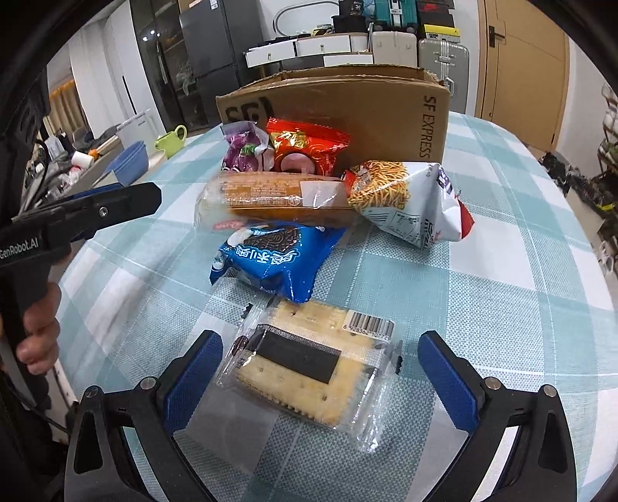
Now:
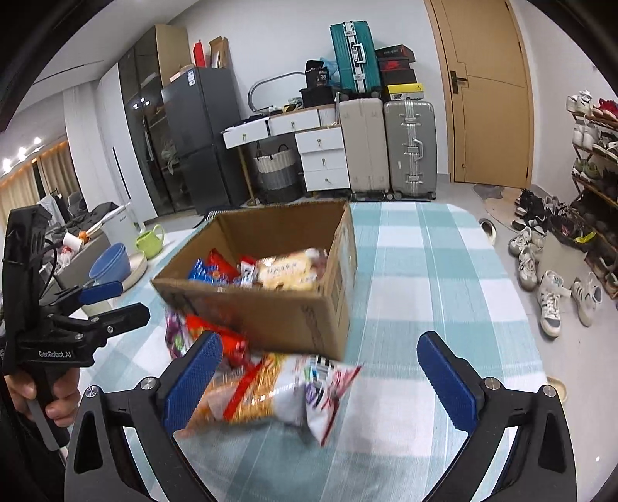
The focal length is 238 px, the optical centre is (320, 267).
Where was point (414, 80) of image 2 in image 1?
[452, 25]
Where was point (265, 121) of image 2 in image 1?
[293, 42]
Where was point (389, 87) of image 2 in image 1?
[425, 26]
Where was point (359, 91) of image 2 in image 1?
[395, 25]
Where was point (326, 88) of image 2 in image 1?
[360, 17]
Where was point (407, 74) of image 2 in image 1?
[445, 18]
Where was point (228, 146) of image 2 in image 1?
[250, 65]
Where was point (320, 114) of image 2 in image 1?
[351, 40]
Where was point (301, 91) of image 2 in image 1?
[333, 17]
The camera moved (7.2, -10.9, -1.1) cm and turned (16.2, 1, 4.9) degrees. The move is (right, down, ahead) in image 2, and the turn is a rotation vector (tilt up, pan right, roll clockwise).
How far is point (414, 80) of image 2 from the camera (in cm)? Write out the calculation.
In image 1: (452, 25)
Lens distortion: too large to triangulate
Depth ≈ 117.4 cm
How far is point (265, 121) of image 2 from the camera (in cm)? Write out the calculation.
In image 1: (293, 42)
Lens distortion: too large to triangulate
Depth ≈ 149.0 cm
